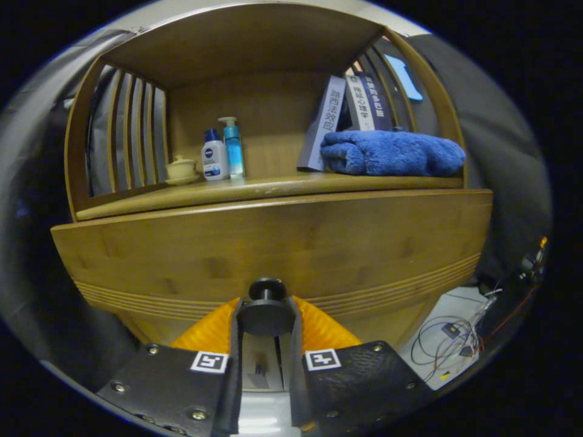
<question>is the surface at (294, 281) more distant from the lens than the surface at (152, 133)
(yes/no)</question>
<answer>no</answer>
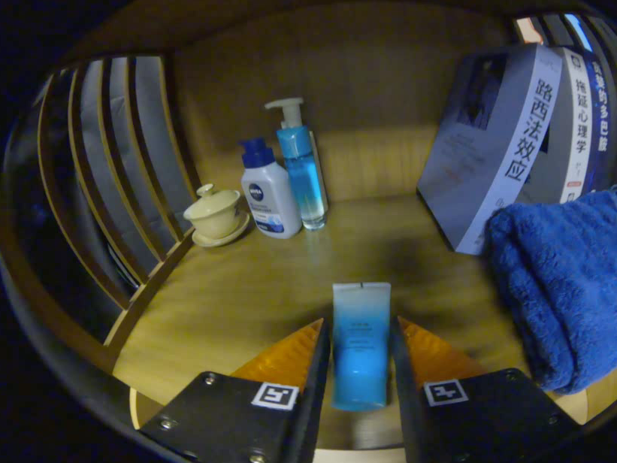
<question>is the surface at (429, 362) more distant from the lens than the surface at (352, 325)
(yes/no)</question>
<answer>no</answer>
